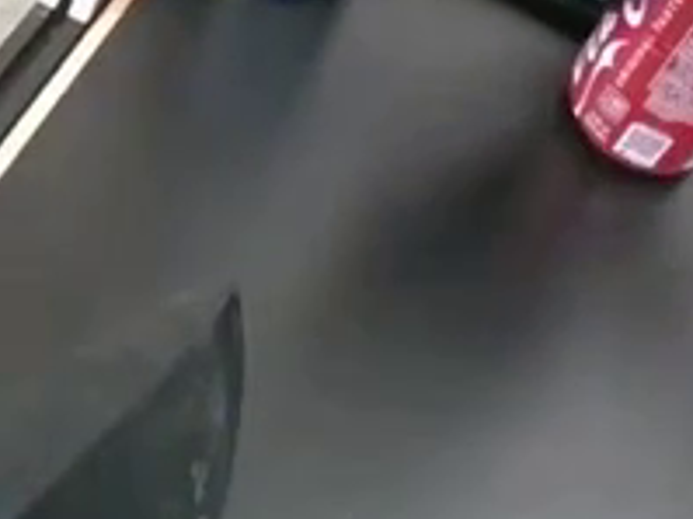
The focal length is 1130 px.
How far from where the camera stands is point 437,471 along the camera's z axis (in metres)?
0.369

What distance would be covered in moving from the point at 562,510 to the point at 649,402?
5.3cm

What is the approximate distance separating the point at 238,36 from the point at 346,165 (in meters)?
0.067

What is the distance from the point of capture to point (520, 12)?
0.465m

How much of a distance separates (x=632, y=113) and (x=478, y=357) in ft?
0.347

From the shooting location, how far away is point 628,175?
43.7cm

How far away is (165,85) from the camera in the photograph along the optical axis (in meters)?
0.413

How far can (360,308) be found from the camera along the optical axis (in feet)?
1.276

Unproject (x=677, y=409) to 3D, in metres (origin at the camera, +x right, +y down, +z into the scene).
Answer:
(0.117, 0.052, 0.395)

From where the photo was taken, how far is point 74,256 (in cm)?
37.7

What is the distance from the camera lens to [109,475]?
0.264 feet

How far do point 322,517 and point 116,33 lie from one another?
190 mm

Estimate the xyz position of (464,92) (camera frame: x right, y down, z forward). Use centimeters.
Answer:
(4.7, -6.6, 43.9)

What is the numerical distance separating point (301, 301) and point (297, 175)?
49 millimetres

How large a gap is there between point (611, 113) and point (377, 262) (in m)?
0.104

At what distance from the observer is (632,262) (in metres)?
0.420

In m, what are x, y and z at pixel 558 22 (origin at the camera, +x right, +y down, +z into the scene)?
(0.090, -0.101, 0.466)

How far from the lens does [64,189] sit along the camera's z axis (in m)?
0.386
